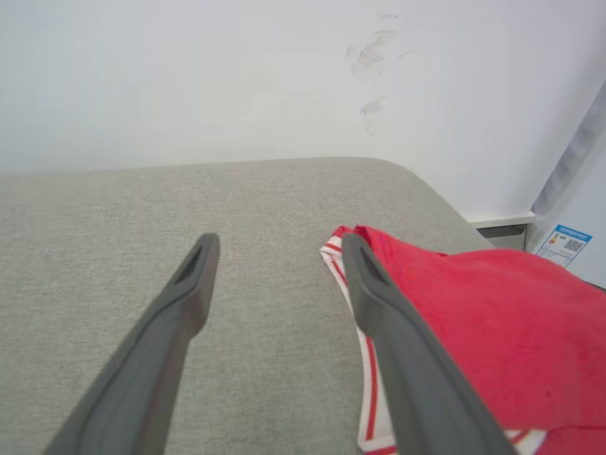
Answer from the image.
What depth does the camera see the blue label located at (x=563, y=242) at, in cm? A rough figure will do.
87 cm
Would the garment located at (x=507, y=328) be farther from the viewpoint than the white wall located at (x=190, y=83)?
No
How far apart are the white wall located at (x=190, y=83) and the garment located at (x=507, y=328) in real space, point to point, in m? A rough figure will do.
0.51 m
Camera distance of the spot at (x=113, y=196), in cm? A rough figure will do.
32 cm
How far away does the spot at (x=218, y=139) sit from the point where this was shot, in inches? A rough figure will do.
22 in
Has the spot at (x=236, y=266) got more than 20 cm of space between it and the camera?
Yes
